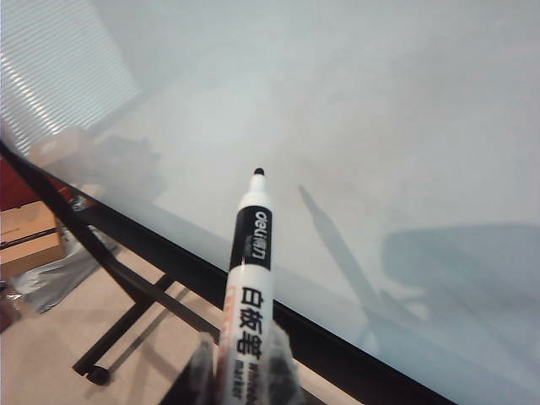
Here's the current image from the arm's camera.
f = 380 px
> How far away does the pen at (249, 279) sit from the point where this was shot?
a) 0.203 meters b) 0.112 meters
b)
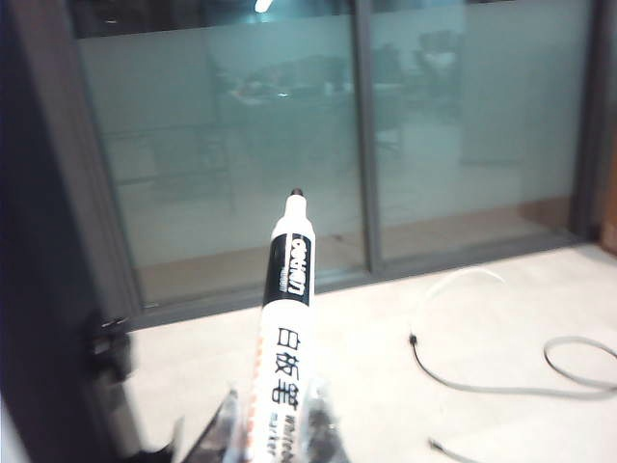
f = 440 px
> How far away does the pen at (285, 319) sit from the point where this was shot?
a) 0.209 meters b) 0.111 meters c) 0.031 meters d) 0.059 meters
b)
